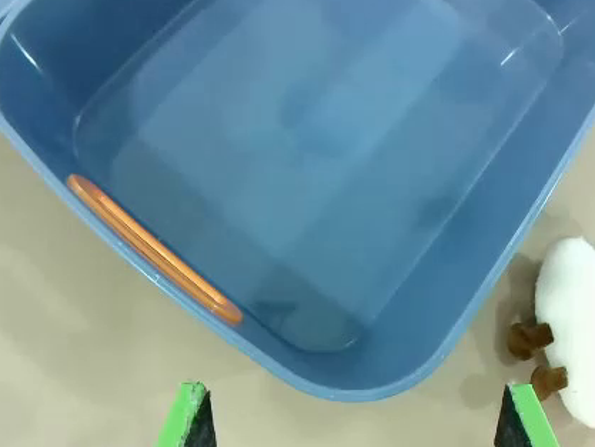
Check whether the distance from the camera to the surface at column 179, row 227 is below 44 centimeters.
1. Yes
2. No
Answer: 1
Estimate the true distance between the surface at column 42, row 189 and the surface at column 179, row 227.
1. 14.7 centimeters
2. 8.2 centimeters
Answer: 2
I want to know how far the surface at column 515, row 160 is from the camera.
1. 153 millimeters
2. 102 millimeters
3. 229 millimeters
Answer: 3
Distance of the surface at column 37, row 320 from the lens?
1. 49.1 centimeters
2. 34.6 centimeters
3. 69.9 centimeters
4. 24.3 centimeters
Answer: 4
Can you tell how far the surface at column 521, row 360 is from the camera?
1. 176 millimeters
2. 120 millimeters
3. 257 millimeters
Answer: 3
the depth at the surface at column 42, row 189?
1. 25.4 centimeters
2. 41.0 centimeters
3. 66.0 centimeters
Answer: 1
